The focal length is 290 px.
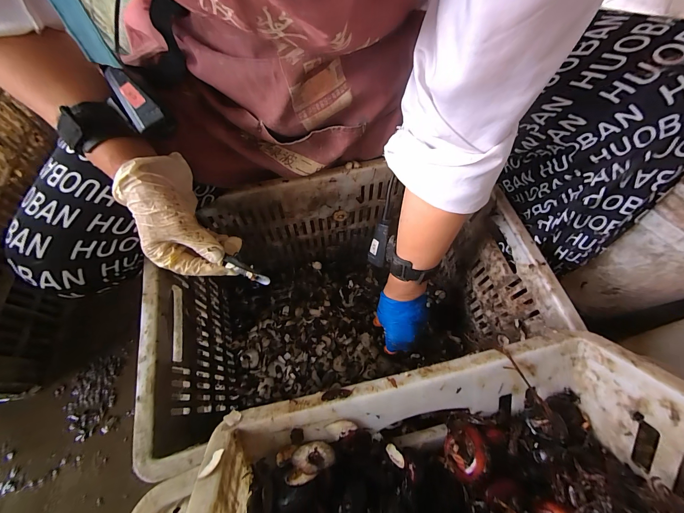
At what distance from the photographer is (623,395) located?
0.762ft

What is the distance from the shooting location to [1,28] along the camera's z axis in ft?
0.755

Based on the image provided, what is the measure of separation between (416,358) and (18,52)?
2.010ft

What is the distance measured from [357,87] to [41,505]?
77.0 cm

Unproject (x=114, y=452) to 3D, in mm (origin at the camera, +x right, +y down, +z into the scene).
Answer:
(-384, 332, 491)

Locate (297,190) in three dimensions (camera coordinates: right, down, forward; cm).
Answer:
(-6.4, -9.4, 41.4)

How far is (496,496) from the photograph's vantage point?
0.234 metres

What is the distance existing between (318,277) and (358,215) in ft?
0.575

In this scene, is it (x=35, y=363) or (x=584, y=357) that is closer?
(x=584, y=357)

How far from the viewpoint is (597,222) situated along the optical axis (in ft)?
1.118

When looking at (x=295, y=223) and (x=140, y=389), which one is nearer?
(x=140, y=389)

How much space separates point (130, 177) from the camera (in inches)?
10.54

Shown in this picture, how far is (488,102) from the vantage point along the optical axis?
0.199 meters

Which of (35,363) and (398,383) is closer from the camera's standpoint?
(398,383)

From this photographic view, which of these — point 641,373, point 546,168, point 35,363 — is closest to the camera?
point 641,373

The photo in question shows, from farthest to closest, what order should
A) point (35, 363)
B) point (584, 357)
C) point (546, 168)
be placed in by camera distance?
1. point (35, 363)
2. point (546, 168)
3. point (584, 357)

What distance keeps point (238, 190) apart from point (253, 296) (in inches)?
10.49

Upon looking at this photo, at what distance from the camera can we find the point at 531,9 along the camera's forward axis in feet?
0.487

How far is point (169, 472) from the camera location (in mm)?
258

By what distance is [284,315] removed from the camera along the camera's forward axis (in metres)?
0.572

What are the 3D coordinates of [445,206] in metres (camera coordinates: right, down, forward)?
(0.096, -0.046, 0.268)

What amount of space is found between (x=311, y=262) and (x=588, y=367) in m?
0.471

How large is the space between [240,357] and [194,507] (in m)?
0.371
